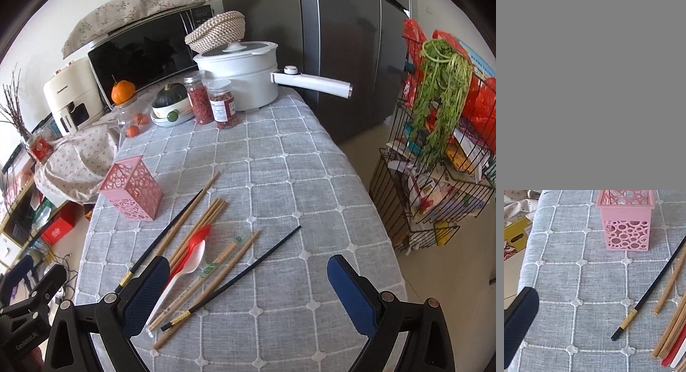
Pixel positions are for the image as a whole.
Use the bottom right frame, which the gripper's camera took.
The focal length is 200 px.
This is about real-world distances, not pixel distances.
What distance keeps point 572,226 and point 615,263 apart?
0.378 ft

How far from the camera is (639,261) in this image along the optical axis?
304 millimetres

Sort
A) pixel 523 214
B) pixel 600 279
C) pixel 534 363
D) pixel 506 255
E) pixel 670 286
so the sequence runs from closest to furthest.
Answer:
pixel 534 363, pixel 670 286, pixel 600 279, pixel 523 214, pixel 506 255

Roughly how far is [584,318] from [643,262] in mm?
126

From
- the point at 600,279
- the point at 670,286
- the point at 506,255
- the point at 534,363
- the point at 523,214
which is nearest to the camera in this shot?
the point at 534,363

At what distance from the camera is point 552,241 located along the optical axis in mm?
351

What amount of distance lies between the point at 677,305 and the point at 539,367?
0.20 meters

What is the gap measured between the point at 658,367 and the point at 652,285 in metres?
0.12

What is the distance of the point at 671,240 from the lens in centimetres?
31.4

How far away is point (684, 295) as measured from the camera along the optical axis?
25.9cm

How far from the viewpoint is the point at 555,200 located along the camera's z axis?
1.312ft

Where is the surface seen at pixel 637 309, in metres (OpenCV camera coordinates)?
(0.056, 0.040, 0.264)

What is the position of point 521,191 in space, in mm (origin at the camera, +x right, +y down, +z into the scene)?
(-274, -304, 626)

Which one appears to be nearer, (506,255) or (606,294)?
(606,294)

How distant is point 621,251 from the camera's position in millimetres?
318

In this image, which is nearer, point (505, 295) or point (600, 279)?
point (600, 279)

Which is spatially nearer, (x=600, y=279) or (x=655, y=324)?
(x=655, y=324)

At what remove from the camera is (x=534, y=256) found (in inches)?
13.28

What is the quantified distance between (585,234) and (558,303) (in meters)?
0.14

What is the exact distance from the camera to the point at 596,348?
25.0 centimetres

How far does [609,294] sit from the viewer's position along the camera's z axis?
28.5cm

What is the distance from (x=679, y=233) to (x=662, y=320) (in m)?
0.16

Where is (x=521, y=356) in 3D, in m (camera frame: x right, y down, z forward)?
(-0.104, 0.111, 0.253)
